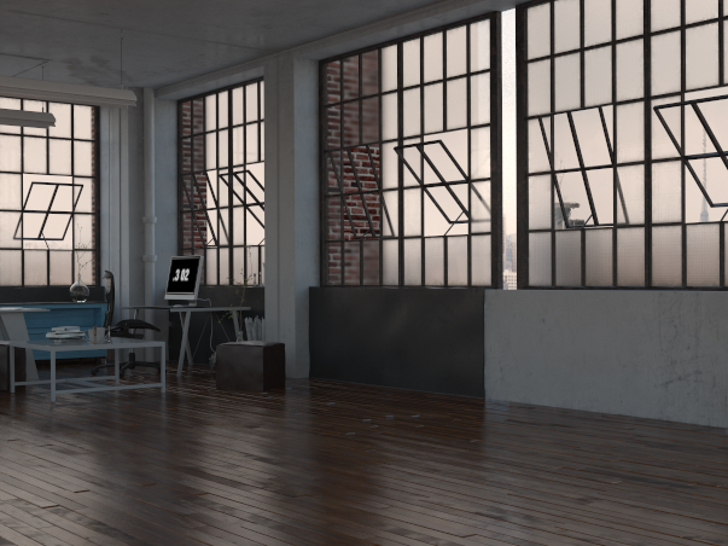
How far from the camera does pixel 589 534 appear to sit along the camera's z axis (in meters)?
4.05

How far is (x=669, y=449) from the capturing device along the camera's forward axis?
236 inches

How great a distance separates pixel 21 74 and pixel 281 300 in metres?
4.03

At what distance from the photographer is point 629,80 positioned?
302 inches

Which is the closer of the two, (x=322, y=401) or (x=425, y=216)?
(x=322, y=401)

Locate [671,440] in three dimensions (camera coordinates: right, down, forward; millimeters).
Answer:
(1856, 1008, 6362)

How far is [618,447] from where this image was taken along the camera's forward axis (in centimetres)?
610

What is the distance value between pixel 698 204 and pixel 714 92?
13.4 ft

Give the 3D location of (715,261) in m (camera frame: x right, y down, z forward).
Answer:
(2.36, -0.08, 7.08)

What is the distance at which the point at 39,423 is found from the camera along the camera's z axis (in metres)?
7.47

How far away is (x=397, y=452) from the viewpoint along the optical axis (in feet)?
19.8

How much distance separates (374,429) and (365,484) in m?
1.85

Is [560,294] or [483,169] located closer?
[560,294]

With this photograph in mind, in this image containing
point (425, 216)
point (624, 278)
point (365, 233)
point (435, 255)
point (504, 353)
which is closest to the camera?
point (624, 278)

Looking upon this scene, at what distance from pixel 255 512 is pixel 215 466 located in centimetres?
116

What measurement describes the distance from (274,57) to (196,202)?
260 cm

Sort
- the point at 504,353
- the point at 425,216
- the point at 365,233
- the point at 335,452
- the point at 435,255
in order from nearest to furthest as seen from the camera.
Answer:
the point at 335,452, the point at 504,353, the point at 435,255, the point at 365,233, the point at 425,216

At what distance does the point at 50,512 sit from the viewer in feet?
15.1

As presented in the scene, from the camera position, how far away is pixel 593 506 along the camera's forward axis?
454 cm

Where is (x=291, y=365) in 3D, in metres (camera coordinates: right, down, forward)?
(-0.71, 0.92, 10.65)

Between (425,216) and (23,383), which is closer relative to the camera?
(23,383)

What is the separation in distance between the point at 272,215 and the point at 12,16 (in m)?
3.06

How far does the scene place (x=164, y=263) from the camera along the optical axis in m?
13.1
